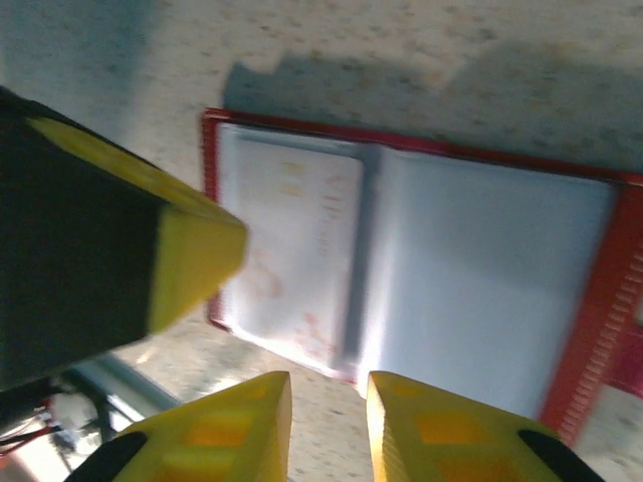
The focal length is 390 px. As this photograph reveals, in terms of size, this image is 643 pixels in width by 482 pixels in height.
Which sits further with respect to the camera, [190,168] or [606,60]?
[190,168]

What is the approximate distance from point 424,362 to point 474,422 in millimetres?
73

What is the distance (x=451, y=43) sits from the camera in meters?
0.111

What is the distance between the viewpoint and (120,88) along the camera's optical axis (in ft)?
0.619

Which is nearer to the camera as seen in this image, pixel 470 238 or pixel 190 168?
pixel 470 238

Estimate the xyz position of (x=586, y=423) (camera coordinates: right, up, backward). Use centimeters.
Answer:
(8.4, -5.7, -12.4)

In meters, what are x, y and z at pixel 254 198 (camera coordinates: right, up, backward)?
(-0.027, 0.018, -0.154)

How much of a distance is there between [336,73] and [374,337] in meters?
0.094

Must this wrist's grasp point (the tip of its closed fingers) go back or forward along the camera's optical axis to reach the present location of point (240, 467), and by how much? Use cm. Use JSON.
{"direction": "back", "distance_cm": 3.8}

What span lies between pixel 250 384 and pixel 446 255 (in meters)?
0.071

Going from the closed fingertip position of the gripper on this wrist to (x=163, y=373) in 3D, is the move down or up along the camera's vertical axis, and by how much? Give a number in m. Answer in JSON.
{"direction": "down", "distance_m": 0.048}

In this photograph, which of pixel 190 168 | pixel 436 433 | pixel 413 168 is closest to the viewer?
pixel 436 433

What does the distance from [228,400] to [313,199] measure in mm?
81

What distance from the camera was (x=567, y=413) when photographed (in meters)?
0.122

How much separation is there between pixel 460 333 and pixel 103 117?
0.199 m

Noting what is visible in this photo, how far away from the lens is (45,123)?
99 mm

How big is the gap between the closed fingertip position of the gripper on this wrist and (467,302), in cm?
5.6

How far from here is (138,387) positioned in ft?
0.914

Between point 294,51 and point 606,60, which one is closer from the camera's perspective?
point 606,60

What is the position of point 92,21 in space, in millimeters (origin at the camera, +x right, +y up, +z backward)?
(-109, 106, -184)

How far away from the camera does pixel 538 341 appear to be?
116 mm

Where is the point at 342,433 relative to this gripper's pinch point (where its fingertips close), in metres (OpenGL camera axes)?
(0.008, -0.054, -0.091)

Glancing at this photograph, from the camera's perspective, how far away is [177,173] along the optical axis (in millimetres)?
187

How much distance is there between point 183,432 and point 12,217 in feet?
0.177

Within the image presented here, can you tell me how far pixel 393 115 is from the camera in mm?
126

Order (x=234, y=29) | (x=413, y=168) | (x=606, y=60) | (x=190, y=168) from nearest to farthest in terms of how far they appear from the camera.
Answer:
(x=606, y=60), (x=413, y=168), (x=234, y=29), (x=190, y=168)

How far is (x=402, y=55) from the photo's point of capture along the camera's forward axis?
4.69 inches
